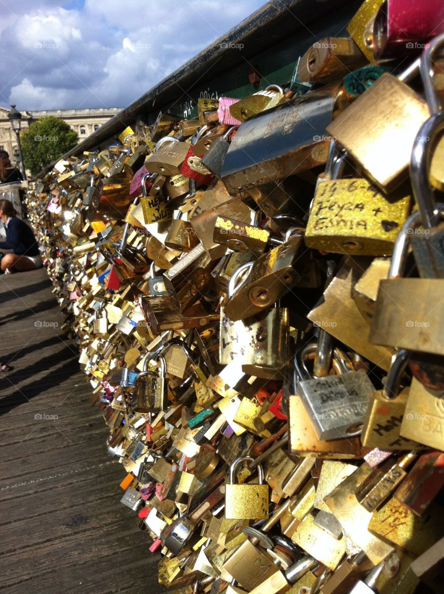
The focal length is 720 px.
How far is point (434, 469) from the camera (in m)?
0.386
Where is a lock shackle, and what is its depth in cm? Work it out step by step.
Location: (395, 373)
Edge pixels: (386, 399), (404, 349)
Apparent size = √((404 - 386)² + (399 - 349)²) = 53 px
Physical size ≈ 2.8 cm
Distance from the camera = focal length · physical size / apparent size = 720 · 2.8 / 53 = 38.0 cm
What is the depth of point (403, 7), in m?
0.395
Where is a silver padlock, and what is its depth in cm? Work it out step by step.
Location: (333, 398)
Edge pixels: (303, 349), (357, 434)
Apparent size = √((357 - 303)² + (434 - 349)²) = 101 px
Physical size ≈ 5.8 cm
Distance from the camera = focal length · physical size / apparent size = 720 · 5.8 / 101 = 41.3 cm
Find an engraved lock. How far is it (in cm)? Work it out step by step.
Location: (382, 127)
Edge pixels: (370, 177), (414, 62)
Apparent size = √((414 - 370)² + (177 - 62)²) = 123 px
Physical size ≈ 6.5 cm
Distance from the camera = focal length · physical size / apparent size = 720 · 6.5 / 123 = 38.0 cm
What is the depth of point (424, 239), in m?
0.347
